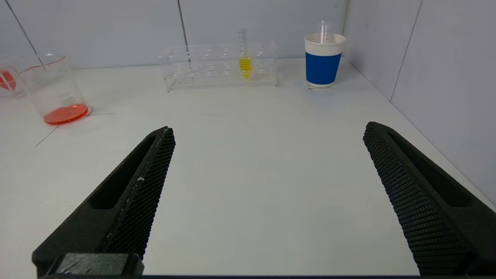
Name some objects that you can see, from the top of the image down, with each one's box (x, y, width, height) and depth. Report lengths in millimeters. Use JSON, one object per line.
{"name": "clear plastic stick", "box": [318, 21, 14, 22], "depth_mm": 634}
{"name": "blue paper cup", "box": [305, 34, 41, 54], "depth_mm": 472}
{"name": "clear plastic cup", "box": [9, 53, 81, 72], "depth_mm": 401}

